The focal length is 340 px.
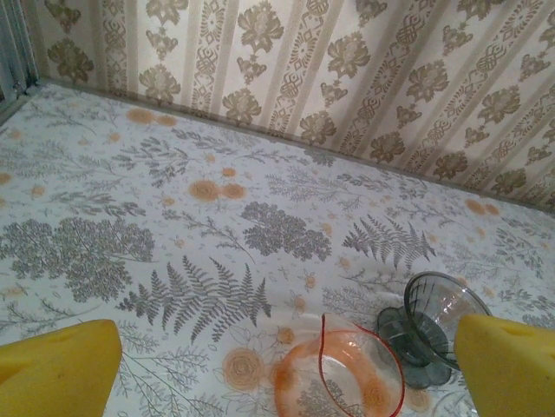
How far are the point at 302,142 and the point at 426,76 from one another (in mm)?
235

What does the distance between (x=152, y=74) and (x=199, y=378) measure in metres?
0.47

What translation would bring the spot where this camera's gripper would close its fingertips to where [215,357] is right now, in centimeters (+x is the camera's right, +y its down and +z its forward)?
(-6.5, 10.9, 23.1)

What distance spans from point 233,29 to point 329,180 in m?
0.27

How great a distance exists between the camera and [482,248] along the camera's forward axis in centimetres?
55.7

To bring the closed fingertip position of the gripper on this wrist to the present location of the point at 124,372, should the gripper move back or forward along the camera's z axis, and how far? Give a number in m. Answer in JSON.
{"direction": "forward", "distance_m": 0.202}

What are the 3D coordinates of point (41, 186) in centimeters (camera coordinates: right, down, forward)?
(-28.4, -2.7, 39.6)

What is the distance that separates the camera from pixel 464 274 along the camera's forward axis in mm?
501

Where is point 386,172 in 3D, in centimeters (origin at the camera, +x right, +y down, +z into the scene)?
(19.6, -6.8, 62.5)

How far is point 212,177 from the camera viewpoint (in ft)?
1.59

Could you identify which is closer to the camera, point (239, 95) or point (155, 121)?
point (155, 121)

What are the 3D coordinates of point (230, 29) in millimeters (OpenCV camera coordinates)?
(-75, -268, 504)

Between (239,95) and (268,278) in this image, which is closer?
(268,278)

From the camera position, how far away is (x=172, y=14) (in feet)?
1.60

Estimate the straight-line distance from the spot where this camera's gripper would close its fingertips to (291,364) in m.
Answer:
0.27

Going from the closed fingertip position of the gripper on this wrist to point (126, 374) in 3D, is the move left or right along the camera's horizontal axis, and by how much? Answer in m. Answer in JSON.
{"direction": "left", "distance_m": 0.137}

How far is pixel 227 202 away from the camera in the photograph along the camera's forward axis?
1.520 ft

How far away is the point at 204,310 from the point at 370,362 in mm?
174

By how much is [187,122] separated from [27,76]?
25.8cm

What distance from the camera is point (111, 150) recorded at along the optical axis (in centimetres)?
46.6

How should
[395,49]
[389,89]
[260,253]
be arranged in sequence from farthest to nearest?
1. [389,89]
2. [395,49]
3. [260,253]

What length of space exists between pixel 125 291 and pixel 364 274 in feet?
0.95

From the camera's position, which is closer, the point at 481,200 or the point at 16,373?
the point at 16,373

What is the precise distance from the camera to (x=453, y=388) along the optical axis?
37.3 centimetres

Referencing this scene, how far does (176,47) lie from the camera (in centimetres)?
52.3

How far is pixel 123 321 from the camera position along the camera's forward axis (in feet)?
1.06

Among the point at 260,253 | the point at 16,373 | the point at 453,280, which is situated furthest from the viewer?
the point at 260,253
